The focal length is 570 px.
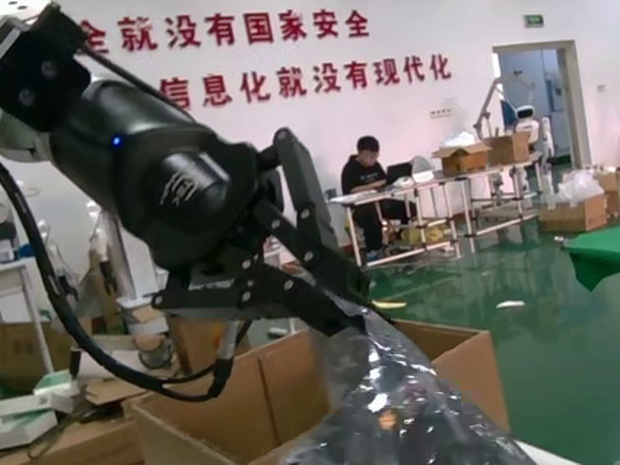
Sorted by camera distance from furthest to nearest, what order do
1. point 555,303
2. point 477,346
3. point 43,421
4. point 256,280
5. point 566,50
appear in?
1. point 566,50
2. point 555,303
3. point 43,421
4. point 477,346
5. point 256,280

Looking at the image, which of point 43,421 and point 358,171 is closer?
point 43,421

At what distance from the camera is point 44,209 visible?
4.469m

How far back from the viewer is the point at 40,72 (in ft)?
1.010

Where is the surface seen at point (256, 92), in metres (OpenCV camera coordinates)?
(-0.480, -1.262, 5.190)

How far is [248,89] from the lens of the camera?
5159 mm

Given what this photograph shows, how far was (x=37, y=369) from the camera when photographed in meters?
3.282

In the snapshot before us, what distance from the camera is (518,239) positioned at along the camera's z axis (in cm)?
495.9

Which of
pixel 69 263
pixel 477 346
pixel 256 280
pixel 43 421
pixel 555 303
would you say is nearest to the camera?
pixel 256 280

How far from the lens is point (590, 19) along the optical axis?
6.622 meters

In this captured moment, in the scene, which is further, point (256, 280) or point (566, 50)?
point (566, 50)

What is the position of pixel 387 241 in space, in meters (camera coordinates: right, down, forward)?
(0.692, 0.078, 5.069)

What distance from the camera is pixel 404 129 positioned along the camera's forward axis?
5787 mm

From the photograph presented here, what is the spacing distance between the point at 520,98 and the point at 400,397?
690.8 cm

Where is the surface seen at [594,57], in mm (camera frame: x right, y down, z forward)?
(3440, -2120, 6661)

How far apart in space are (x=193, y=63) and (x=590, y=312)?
3694 mm

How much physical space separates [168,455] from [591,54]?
24.345 ft

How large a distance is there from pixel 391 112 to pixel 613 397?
13.240 ft

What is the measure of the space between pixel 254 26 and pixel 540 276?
10.711 feet

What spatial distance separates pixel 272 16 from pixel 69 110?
5.260 metres

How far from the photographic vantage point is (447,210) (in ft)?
17.965

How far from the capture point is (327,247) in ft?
0.918

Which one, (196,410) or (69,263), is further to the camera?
(69,263)
